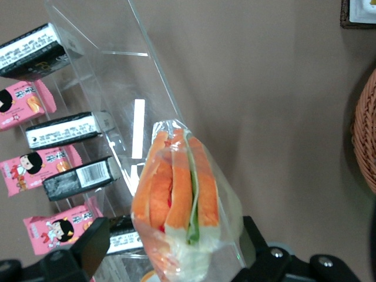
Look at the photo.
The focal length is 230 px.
- Under 0.58 inches from my fingertips to the sandwich @ <176, 194>? (Y/N)
- N.
